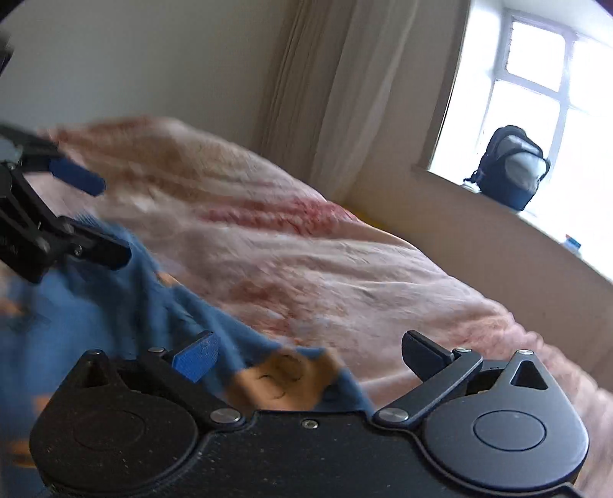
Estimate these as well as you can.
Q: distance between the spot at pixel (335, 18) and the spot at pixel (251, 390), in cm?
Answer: Around 215.4 centimetres
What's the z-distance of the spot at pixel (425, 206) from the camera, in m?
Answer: Around 1.465 metres
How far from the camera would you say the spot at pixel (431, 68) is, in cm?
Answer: Around 122.6 centimetres
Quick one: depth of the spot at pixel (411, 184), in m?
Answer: Around 1.496 metres
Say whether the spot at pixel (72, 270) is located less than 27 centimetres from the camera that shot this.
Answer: Yes
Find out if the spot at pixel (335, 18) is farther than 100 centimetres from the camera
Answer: Yes
